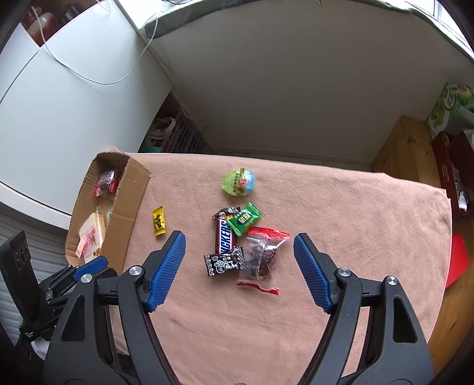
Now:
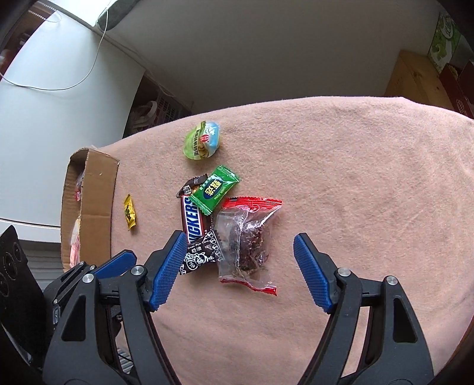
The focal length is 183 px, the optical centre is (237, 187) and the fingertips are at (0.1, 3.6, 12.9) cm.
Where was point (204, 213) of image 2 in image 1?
[236, 234]
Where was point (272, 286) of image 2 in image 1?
[276, 288]
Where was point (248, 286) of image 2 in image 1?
[258, 288]
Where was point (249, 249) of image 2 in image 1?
[267, 261]
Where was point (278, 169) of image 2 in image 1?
[289, 213]
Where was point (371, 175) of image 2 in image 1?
[348, 225]
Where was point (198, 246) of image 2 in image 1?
[228, 256]
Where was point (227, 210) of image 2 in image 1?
[252, 234]
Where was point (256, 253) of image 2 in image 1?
[270, 264]
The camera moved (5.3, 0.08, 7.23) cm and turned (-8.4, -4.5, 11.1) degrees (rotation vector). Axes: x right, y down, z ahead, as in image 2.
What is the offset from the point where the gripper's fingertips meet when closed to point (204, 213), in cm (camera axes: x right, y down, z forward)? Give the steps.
In image 1: (236, 234)
Lens distortion: small
Corrected for the turn = (236, 234) rotated by (8.4, 4.5, -11.1) degrees = (257, 204)
Disparity in x = 257 - 204 = 53 px
Pixels from centre = 257 - 237 = 20 px
Depth = (focal length · move right - pixels from centre · move ahead) / disparity = (183 · 5.3 - 20 · 7.23) / 53 = (969.9 - 144.6) / 53 = 825.3 / 53 = 15.6 cm
Right of the camera = (x - centre x) · depth / focal length = (204 - 237) · 15.6 / 183 = -2.8 cm
Down from the camera = (y - centre y) · depth / focal length = (213 - 187) · 15.6 / 183 = 2.2 cm
Offset = (right, down, depth) - fingertips = (-2.8, 2.2, 15.6) - (0.1, 3.6, 12.9) = (-2.9, -1.4, 2.7) cm
Between the fingers? no
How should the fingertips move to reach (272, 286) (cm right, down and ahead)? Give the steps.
In image 1: (276, 288)
Lens distortion: too large to triangulate
Depth by eye ≈ 12.6 cm
Right of the camera ≈ 2.7 cm
Down from the camera ≈ 7.7 cm
Offset = (right, down, depth) - fingertips = (2.7, 7.7, 12.6) - (0.1, 3.6, 12.9) = (2.6, 4.1, -0.3) cm
Between the fingers? no
